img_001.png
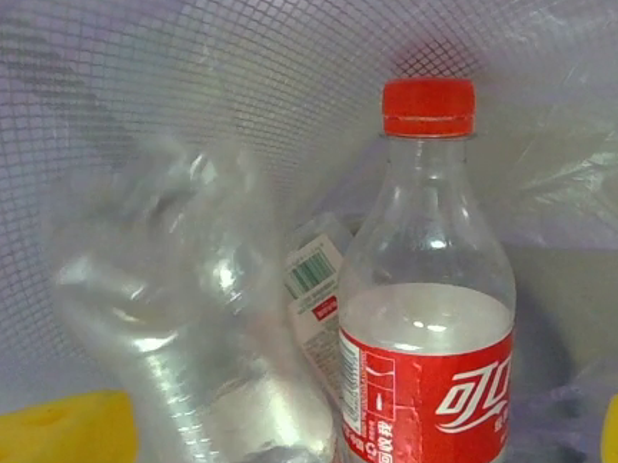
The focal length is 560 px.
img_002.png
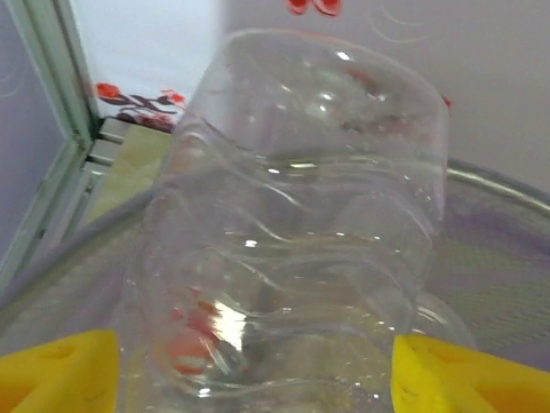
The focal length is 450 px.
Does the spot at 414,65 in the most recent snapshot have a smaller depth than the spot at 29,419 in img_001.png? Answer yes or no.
No
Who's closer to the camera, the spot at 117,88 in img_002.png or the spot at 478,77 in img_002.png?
spot at 478,77 in img_002.png
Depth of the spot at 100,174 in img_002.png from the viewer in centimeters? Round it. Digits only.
46
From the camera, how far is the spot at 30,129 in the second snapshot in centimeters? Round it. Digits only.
40
